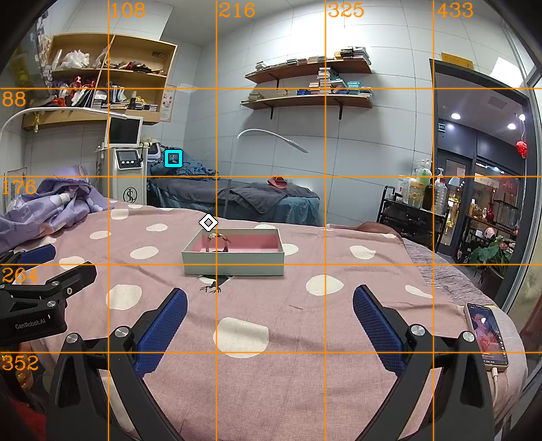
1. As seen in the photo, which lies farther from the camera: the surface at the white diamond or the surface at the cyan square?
The surface at the cyan square is further.
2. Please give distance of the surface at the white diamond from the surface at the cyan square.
Roughly 62.7 inches in a straight line.
